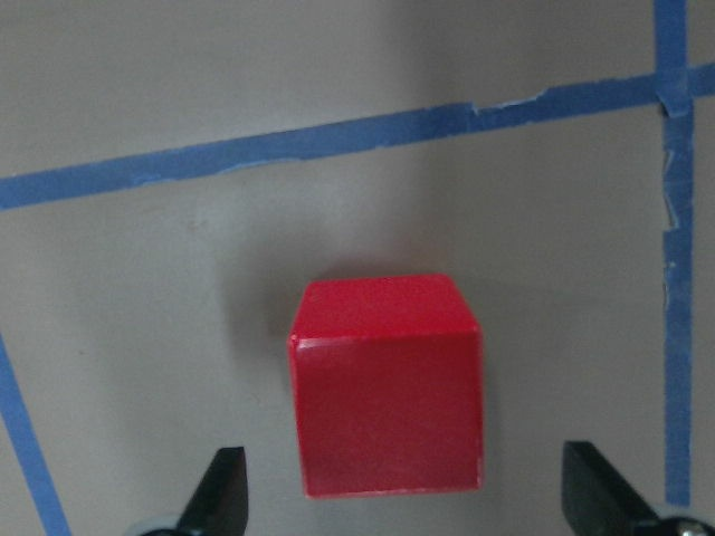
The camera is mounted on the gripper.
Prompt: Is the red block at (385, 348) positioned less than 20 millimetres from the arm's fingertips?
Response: Nope.

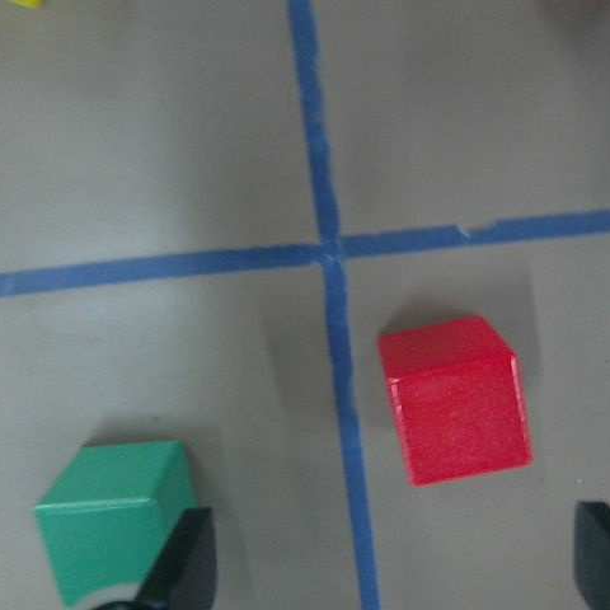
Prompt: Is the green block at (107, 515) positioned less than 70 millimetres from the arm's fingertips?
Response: Nope.

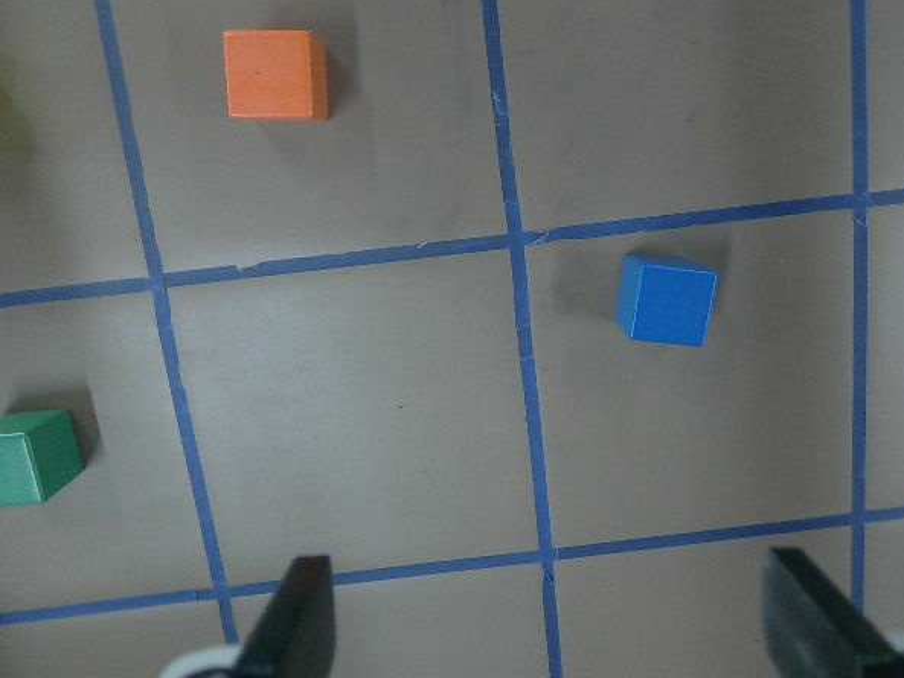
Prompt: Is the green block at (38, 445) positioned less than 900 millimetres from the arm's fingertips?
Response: Yep.

